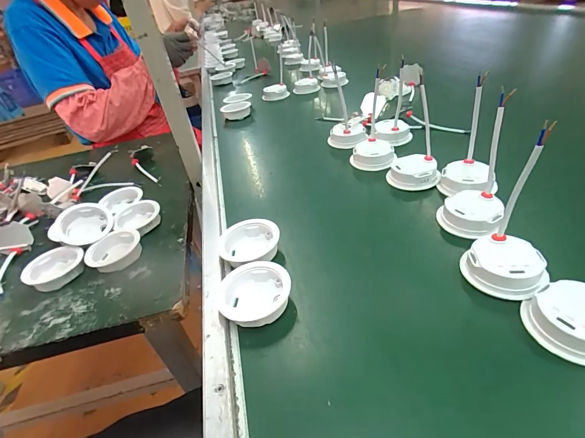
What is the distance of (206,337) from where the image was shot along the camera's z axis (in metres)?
0.30

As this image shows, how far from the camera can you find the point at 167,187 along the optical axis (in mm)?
628

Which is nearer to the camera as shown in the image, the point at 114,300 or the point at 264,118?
the point at 114,300

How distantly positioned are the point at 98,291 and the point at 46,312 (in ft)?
0.20

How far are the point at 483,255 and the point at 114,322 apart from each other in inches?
15.71

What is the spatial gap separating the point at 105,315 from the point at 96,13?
93.6cm

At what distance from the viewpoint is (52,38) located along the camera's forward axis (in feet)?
2.60

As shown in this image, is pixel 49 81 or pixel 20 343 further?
pixel 49 81

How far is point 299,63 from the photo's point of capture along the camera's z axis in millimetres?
1114

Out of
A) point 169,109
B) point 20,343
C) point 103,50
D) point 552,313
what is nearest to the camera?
point 552,313

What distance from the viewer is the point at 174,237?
19.34 inches

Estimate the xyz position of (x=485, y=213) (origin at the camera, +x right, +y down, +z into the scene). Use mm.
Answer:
(214, -6, 370)

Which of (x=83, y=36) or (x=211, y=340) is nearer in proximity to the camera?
(x=211, y=340)

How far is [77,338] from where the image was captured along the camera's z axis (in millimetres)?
378

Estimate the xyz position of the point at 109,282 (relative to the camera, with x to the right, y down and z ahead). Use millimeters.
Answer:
(-241, 84, 439)

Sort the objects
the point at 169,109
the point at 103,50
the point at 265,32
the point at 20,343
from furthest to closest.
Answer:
1. the point at 265,32
2. the point at 103,50
3. the point at 169,109
4. the point at 20,343

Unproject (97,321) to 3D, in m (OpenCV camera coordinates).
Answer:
(-0.225, 0.118, 0.385)

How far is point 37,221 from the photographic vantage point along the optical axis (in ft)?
1.91

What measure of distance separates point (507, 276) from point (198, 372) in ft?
1.75

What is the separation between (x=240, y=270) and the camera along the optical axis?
35.3 cm

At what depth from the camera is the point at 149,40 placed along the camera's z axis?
19.14 inches

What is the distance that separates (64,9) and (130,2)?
1.931ft

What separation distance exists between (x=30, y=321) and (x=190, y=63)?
4.065 feet
